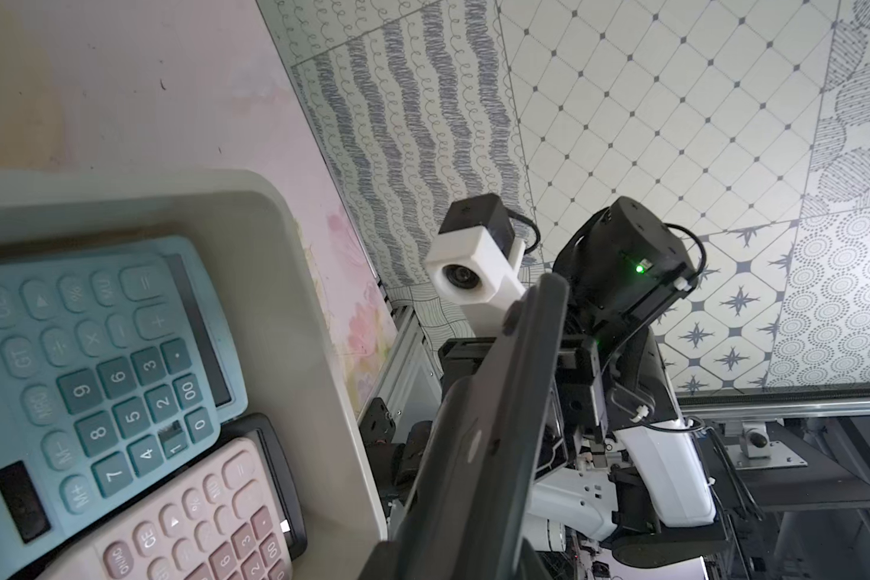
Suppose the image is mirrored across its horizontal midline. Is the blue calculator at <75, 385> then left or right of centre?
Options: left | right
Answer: left
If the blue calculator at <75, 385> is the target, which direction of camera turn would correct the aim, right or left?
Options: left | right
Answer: left
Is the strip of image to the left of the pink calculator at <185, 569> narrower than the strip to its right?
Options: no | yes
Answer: yes
